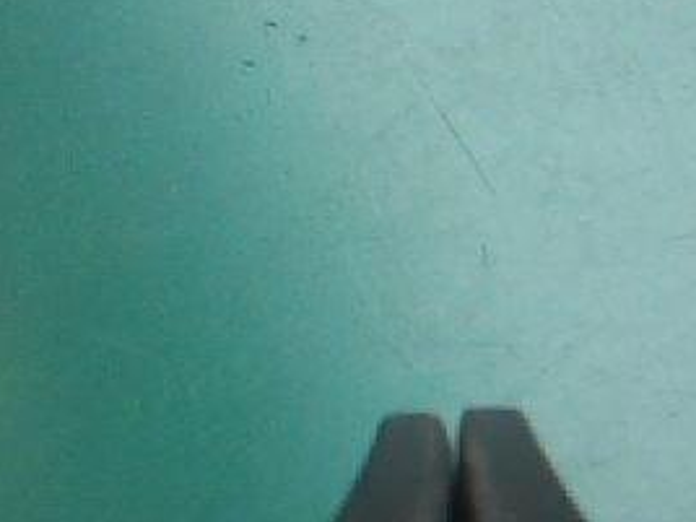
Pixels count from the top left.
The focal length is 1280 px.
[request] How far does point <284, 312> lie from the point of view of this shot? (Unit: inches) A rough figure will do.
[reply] About 13 in.
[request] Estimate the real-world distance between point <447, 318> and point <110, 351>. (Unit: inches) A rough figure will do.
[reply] About 3 in.
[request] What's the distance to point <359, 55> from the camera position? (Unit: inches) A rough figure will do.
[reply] About 14 in.
